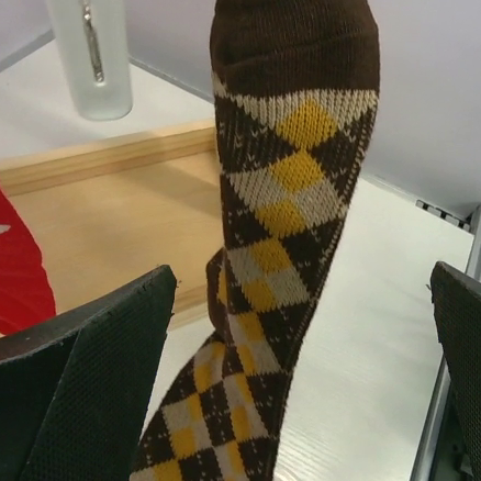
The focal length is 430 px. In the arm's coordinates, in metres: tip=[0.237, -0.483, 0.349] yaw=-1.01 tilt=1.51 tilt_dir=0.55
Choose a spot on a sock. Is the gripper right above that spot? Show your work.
Sock: pixel (293, 41)
Spot straight below the gripper: (298, 273)
Gap right in the picture ≈ -0.014 m
Gap up in the picture ≈ 0.027 m
Picture right, in the arm's axes = (cos(yaw), sin(yaw)) = (cos(-1.01), sin(-1.01)) = (0.532, -0.847)
Picture up, in the arm's axes = (-sin(yaw), cos(yaw)) = (0.847, 0.532)
Move = gap right × picture right + gap up × picture up = -0.014 × (0.532, -0.847) + 0.027 × (0.847, 0.532) = (0.015, 0.026) m
New position = tip + move = (0.237, -0.483) + (0.015, 0.026) = (0.252, -0.457) m
Length of the move = √(0.015² + 0.026²) = 0.030 m
Lined up (within 0.02 m)? 0.030 ≥ 0.02, so no
